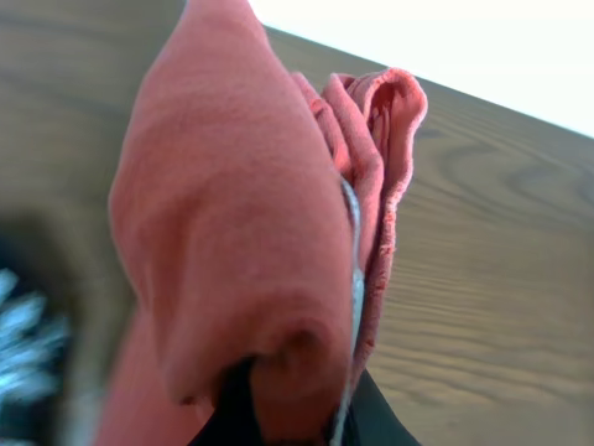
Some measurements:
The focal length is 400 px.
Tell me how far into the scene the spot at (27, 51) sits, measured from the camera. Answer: About 30.3 centimetres from the camera.
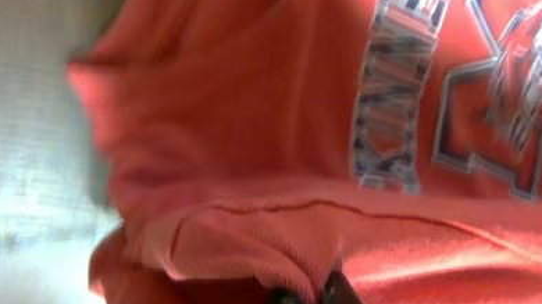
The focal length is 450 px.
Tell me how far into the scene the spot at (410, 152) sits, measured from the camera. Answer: About 25.6 centimetres from the camera.
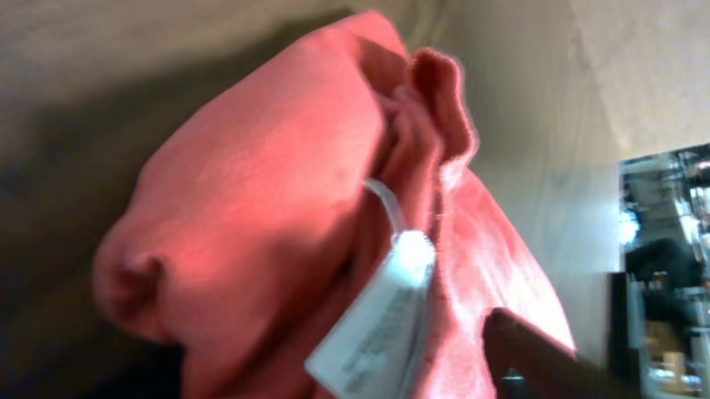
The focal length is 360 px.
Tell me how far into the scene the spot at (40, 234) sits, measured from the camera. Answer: About 7.4 centimetres from the camera.
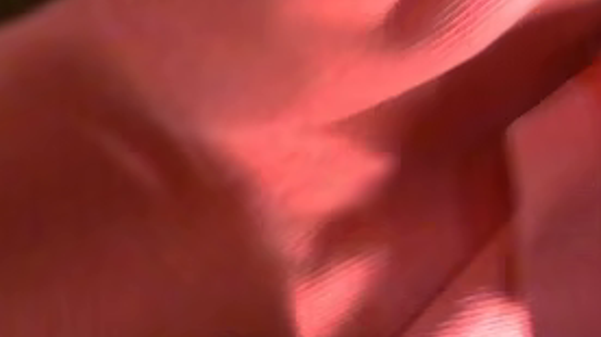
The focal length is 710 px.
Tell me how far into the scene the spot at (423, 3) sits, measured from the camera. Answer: About 9.3 centimetres from the camera.
